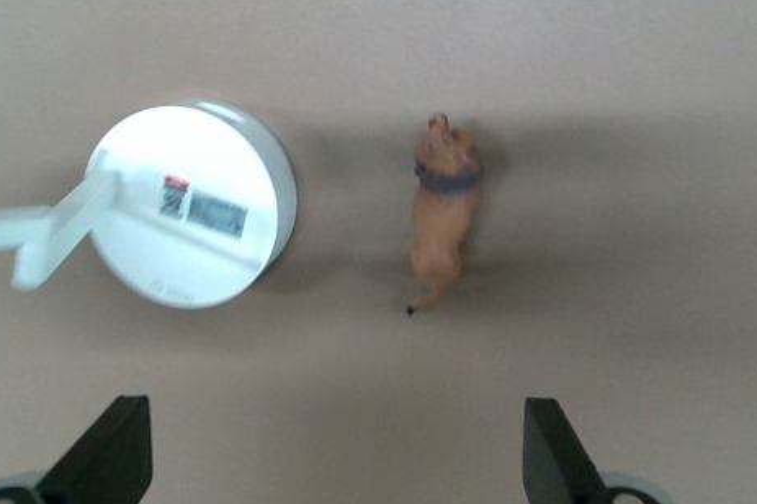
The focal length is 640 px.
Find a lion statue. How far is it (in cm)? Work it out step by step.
Position in the image: (440, 216)
Opposite edges: (412, 211), (474, 214)
Size in pixels = √((474 - 412)² + (214 - 211)²) = 62 px
Physical size ≈ 3.1 cm
Depth = focal length · physical size / size in pixels = 640 · 3.1 / 62 = 32.0 cm
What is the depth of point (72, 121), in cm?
39.5
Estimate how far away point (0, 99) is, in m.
0.400
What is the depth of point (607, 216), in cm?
35.5
